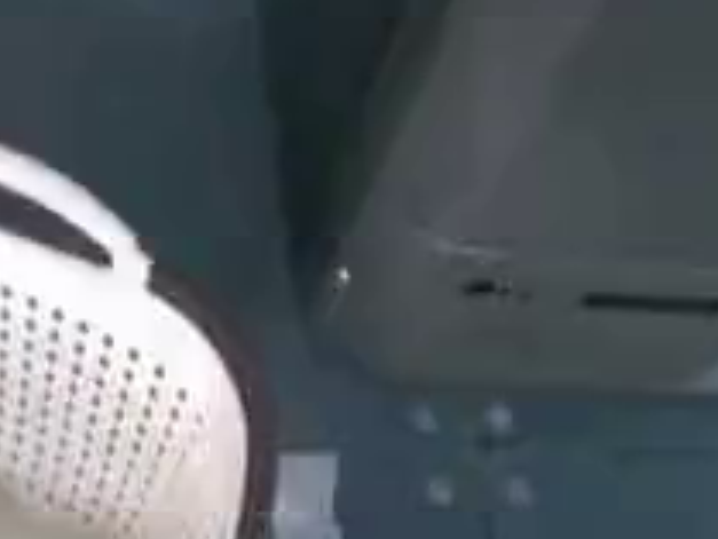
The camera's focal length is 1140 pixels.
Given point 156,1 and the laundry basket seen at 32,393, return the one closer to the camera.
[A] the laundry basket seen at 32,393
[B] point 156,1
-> A
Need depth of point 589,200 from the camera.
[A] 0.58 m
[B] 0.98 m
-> A
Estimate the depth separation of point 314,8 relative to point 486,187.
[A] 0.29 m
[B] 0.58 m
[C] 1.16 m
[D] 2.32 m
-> A
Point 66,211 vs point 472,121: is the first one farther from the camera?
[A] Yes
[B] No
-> B
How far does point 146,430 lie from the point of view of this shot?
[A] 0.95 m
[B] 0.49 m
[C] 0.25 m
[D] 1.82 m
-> B
